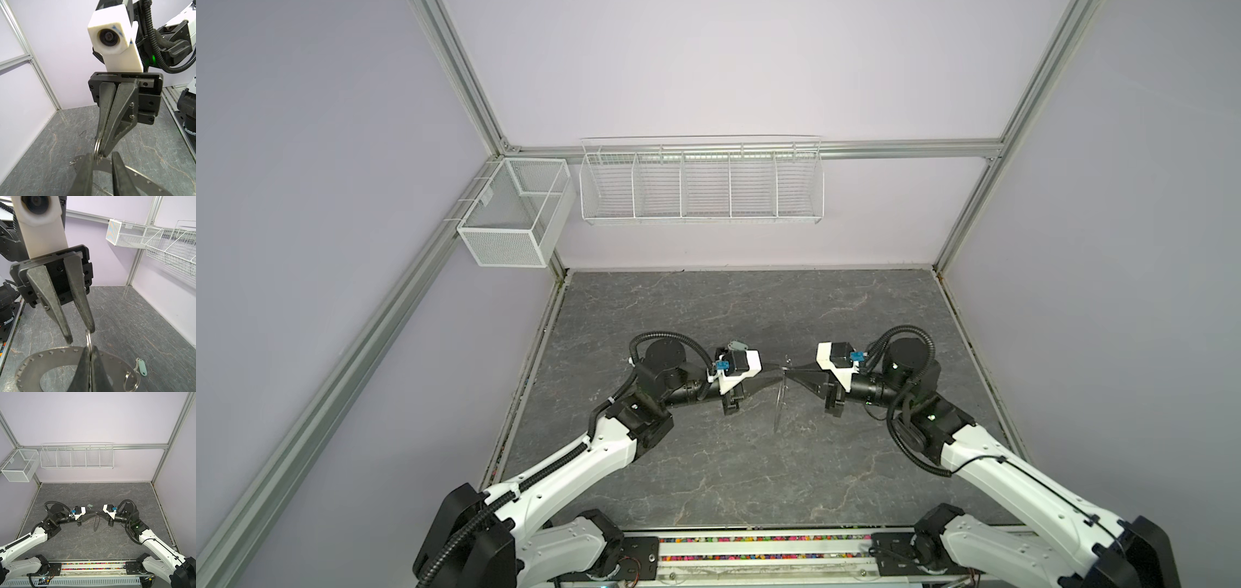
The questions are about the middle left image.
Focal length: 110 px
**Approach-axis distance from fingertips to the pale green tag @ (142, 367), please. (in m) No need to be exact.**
0.16 m

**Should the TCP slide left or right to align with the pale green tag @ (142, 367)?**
right

